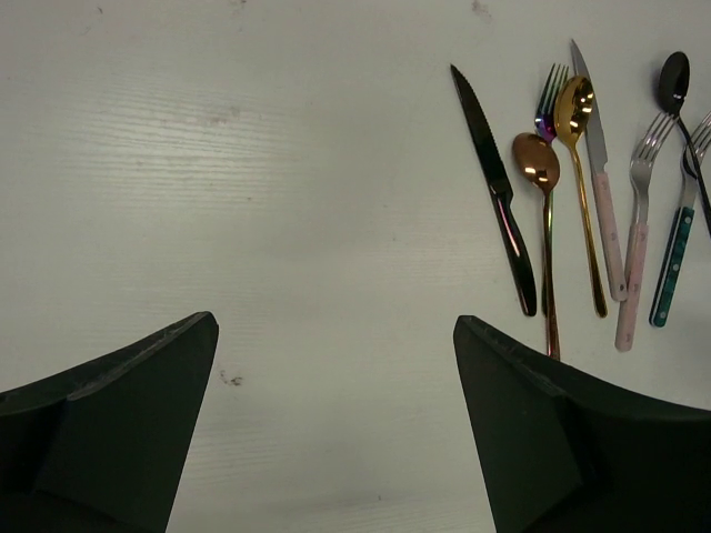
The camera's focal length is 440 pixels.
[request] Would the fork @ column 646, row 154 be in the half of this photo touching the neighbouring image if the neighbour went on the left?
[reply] no
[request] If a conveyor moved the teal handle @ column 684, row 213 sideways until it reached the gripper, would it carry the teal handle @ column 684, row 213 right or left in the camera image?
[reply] left
